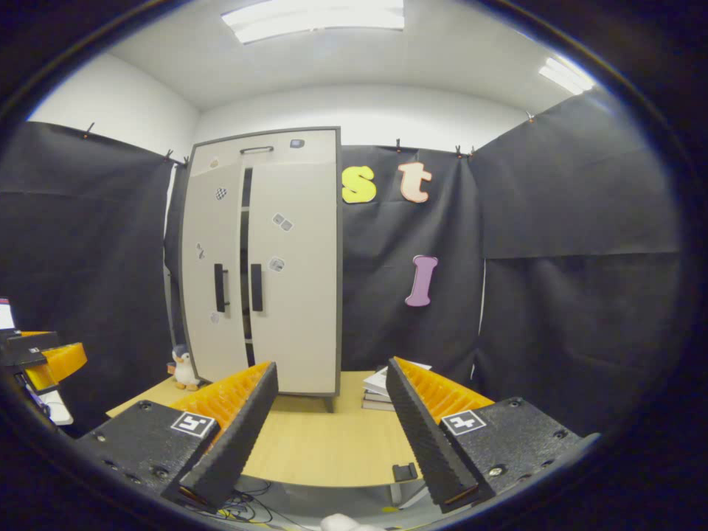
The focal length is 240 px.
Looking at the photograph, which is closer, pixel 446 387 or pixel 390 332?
pixel 446 387

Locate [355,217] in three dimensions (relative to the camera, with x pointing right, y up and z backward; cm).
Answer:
(0.9, 28.6, -120.8)

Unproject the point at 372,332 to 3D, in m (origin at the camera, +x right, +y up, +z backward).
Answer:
(0.107, -0.405, -1.219)

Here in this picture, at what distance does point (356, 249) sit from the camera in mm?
1212

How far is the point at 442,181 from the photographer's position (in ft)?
4.030

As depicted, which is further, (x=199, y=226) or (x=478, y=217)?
(x=478, y=217)

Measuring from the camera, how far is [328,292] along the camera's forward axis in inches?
24.94

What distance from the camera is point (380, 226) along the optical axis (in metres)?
1.224

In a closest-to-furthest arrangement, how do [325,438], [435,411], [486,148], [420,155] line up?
[435,411], [325,438], [486,148], [420,155]

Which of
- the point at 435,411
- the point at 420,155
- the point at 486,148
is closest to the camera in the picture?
the point at 435,411

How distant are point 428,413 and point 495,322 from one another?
4.234 feet

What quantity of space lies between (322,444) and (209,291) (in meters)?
0.611

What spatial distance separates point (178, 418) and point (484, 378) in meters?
1.510

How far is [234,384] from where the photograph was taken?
0.331ft

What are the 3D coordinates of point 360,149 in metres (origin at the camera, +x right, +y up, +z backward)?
(0.054, 0.757, -1.207)

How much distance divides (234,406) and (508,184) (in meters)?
1.309

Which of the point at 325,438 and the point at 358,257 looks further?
the point at 358,257

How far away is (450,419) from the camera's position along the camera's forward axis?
69 millimetres

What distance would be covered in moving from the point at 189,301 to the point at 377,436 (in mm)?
755

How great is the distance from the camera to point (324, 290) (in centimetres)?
62.9

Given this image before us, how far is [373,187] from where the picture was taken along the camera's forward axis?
1217 mm

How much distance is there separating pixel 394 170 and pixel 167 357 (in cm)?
176.5

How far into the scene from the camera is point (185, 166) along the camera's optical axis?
106.9 cm
